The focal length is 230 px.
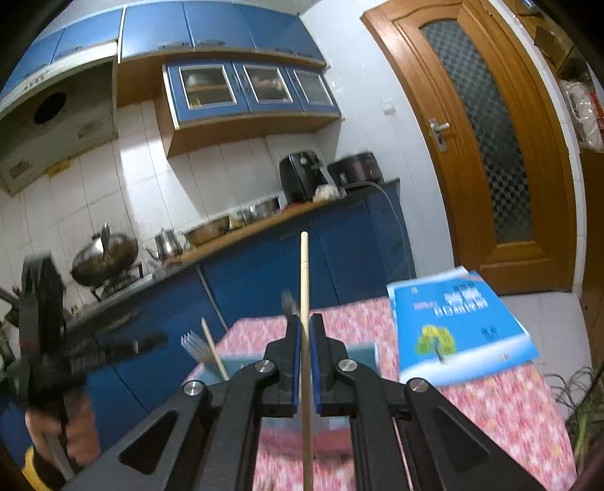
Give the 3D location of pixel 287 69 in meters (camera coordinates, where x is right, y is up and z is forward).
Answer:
(-0.095, 1.197, 1.063)

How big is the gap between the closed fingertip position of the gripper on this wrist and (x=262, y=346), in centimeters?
35.6

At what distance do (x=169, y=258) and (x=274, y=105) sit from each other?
3.054ft

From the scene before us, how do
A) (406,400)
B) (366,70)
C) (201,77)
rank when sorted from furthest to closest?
(366,70)
(201,77)
(406,400)

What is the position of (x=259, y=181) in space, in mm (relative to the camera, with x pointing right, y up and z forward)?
(-262, 486, 1315)

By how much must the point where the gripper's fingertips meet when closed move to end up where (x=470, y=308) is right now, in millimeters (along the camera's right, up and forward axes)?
(277, -40, 177)

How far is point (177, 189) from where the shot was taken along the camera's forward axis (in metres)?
1.02

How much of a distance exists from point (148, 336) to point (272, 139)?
4.847 feet

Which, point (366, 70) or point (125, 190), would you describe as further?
point (366, 70)

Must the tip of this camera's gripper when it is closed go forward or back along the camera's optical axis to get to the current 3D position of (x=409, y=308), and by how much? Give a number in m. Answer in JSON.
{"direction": "forward", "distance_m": 0.248}

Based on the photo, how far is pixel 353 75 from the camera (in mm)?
1144

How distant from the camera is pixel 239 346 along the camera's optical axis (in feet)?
1.55

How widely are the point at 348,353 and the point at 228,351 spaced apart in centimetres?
35.2

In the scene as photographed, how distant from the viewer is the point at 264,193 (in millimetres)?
1338

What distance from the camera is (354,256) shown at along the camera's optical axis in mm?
1056

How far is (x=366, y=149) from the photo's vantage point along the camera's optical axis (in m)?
1.38

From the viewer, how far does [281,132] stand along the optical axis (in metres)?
1.35

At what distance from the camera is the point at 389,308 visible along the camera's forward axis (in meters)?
0.42

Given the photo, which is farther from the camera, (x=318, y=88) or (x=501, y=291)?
(x=318, y=88)

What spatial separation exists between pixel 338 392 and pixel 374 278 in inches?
44.88

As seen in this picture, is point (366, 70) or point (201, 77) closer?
point (201, 77)

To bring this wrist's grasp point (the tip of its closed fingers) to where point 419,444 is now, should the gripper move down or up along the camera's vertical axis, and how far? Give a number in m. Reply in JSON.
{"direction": "down", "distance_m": 0.017}

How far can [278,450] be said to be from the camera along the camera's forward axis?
188mm

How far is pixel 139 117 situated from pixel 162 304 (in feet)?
3.51

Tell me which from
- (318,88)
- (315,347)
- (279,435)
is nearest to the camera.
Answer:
(315,347)

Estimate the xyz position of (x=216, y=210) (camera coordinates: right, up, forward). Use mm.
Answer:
(-457, 277, 1153)

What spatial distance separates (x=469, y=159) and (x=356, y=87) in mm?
861
